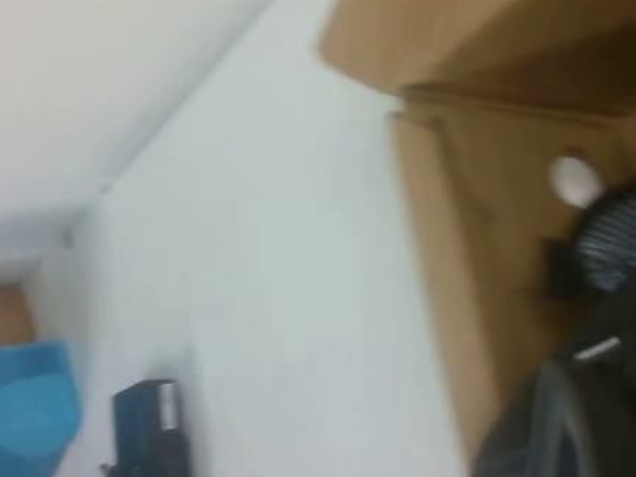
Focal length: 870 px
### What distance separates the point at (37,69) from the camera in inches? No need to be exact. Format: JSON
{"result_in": 29}

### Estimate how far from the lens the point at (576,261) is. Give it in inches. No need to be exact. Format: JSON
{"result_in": 12}

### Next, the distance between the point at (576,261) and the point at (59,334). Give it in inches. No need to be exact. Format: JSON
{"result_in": 42}

